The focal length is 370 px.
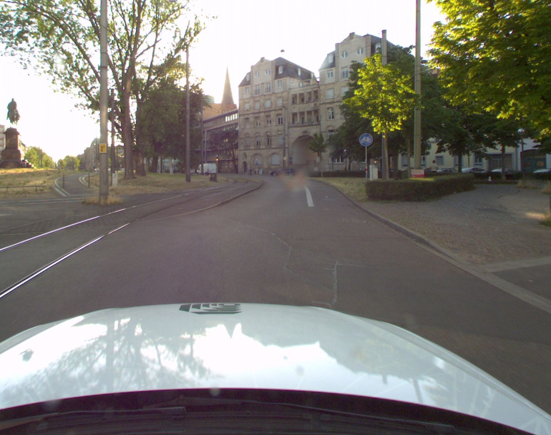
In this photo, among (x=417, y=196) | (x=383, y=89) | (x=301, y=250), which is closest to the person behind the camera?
(x=301, y=250)

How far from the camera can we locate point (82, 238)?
25.8 feet

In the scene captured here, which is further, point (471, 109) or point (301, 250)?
point (471, 109)

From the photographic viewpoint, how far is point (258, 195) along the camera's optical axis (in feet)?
72.6

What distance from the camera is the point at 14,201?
53.9 ft

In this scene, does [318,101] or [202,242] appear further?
[318,101]

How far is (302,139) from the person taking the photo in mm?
79440

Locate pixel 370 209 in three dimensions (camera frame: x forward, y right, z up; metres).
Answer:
(14.82, 3.32, 0.38)

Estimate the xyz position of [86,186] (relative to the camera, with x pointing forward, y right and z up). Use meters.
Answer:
(22.69, -12.51, 1.85)

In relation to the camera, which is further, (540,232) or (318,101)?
(318,101)

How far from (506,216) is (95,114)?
1142 inches

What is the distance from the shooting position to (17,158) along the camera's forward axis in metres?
47.6

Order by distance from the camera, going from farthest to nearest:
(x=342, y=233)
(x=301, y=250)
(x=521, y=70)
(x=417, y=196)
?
(x=417, y=196) → (x=521, y=70) → (x=342, y=233) → (x=301, y=250)

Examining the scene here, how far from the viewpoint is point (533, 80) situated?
12.3 metres

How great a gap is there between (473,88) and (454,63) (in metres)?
1.02

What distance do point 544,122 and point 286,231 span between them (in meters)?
8.12

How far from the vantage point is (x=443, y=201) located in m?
17.7

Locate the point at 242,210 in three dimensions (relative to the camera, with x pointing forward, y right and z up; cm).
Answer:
(1434, -137, 28)

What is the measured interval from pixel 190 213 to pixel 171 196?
8.39m

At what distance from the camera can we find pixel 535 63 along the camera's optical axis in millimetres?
11399

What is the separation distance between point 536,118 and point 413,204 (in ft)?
17.6

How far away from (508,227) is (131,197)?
16.0 metres

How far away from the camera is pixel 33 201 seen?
54.0ft
